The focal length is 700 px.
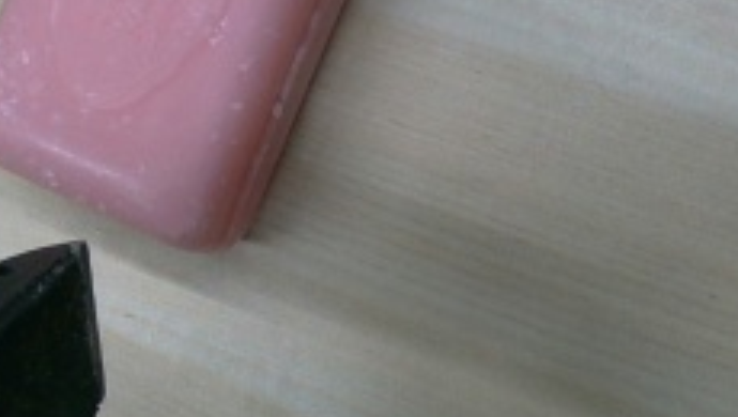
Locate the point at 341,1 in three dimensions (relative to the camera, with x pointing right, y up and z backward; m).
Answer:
(-0.005, 0.040, -0.136)

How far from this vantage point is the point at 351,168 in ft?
0.469

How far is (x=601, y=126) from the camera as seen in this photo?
0.443 feet

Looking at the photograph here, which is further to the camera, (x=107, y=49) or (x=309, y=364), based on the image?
(x=309, y=364)

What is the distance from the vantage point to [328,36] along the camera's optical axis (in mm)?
138

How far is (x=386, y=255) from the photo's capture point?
141 mm

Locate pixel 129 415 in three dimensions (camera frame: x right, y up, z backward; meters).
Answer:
(-0.051, -0.045, -0.149)

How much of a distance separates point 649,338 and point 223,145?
0.087 metres

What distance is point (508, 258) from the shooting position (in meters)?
0.137

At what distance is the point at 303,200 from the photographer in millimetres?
145

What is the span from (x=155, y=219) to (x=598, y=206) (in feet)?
0.271

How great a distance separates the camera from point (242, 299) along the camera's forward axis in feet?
0.479

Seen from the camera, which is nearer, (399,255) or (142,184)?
(142,184)

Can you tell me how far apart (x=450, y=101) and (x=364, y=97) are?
18 mm

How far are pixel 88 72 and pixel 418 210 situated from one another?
0.066 meters

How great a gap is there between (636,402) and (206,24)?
10.5 centimetres

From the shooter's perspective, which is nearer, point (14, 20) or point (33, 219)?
point (14, 20)

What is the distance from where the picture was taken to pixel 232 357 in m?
0.146

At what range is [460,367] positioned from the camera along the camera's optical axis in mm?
138

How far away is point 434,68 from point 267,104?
0.122 ft

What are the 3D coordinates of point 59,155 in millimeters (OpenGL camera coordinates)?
(-54, 9, -122)
